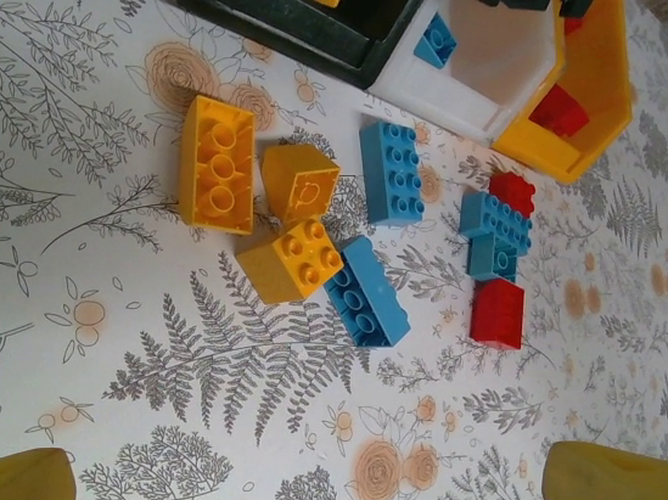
If you faced the camera, which of your ears, left or right, would be nearer to the white bin near (489, 85)? Answer: left
To approach the white bin near (489, 85), should a gripper at the image's centre head left or right in the picture? Answer: right
